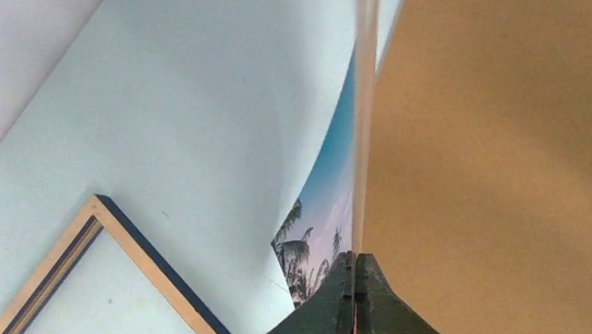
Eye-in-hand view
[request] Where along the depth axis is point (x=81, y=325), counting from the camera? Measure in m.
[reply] 0.494m
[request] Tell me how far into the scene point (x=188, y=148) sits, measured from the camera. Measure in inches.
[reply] 19.1in
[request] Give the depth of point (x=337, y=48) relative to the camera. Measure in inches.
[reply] 17.3in
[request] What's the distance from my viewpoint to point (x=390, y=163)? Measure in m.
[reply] 0.392m
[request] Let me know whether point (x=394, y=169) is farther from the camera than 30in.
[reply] no
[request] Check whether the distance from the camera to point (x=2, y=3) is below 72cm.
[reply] yes
